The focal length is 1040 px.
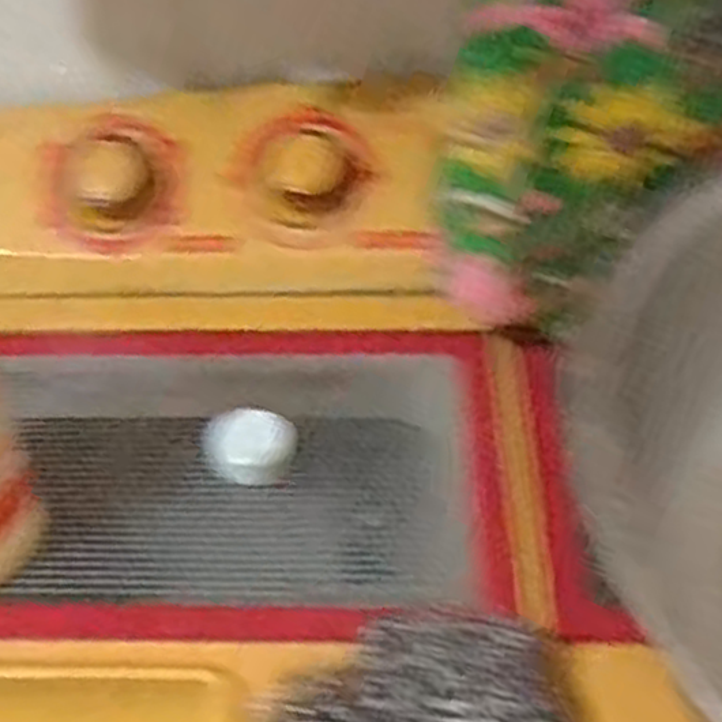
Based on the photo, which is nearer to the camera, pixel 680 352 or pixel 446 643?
pixel 446 643

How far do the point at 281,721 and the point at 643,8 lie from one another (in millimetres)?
308

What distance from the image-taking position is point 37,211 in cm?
56.5

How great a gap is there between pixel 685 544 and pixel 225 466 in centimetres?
20.8

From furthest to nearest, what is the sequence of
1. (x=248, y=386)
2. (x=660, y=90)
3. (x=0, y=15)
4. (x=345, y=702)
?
(x=0, y=15) > (x=248, y=386) > (x=660, y=90) > (x=345, y=702)

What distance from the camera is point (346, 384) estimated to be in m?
0.58

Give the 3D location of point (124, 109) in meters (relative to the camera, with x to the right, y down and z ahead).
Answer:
(-0.135, -0.144, 0.586)

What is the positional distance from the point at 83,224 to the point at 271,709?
11.75 inches

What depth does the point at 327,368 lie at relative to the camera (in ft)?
1.88

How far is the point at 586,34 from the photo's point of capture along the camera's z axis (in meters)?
0.41

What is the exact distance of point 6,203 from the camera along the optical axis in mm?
563

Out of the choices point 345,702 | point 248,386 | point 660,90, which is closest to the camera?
point 345,702

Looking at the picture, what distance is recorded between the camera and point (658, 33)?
42.0cm

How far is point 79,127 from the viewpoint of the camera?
567 millimetres

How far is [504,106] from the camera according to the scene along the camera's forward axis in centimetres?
44.1

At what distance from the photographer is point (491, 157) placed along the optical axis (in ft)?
1.50

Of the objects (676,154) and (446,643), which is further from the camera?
(676,154)

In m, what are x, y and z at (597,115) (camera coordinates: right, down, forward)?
(0.099, -0.104, 0.443)

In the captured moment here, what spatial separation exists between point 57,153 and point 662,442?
0.35m

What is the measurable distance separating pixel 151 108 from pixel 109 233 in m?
0.08

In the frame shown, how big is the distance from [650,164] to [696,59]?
0.160 feet

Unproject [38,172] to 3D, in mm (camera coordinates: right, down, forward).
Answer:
(-178, -104, 565)
